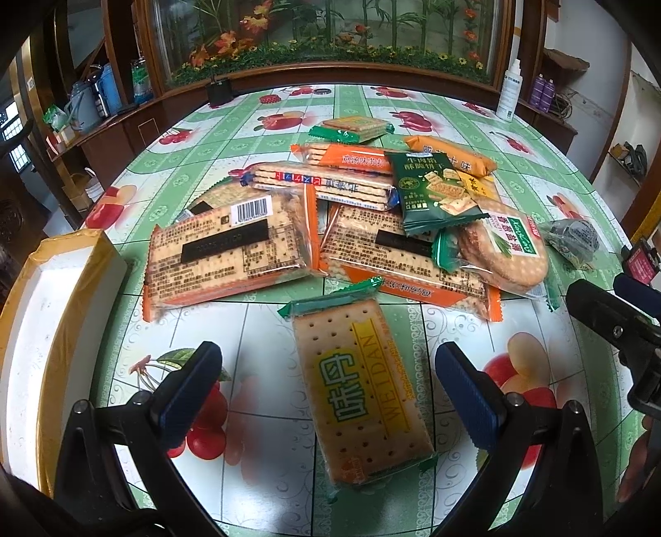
Q1. Measure point (389,228) to point (409,404), straight line. Report lengths in mm. No need to be exact. Digits only.
A1. 106

Q2. Tell me the distance from the viewpoint to the table located at (265,124). Report lengths in mm. No need to be exact. Digits only.
A2. 322

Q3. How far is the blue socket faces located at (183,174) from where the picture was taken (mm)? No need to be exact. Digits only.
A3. Blue socket faces not found

